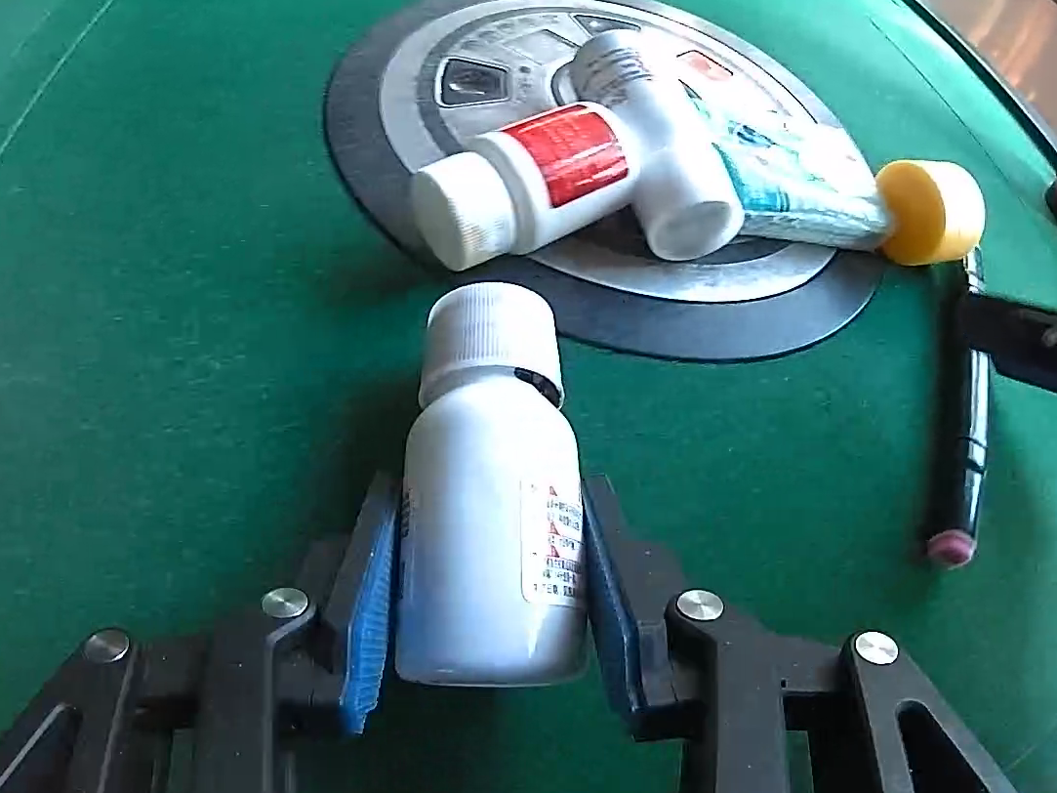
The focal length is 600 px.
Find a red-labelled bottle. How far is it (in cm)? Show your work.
Pixel: (552, 170)
Opposite edges: (507, 126), (547, 244)
Size in pixels = sqrt((547 - 507)^2 + (244 - 126)^2) = 125 px
Physical size ≈ 3.3 cm
Distance from the camera = focal length * physical size / size in pixels = 600 * 3.3 / 125 = 15.8 cm
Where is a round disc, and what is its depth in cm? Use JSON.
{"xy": [689, 291], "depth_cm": 17.3}
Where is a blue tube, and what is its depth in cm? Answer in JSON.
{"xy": [798, 182], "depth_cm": 17.9}
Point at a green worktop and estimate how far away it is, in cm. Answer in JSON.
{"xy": [124, 299], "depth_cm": 15.2}
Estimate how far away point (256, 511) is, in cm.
12.7
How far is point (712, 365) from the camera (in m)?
0.16
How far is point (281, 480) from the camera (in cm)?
13.2
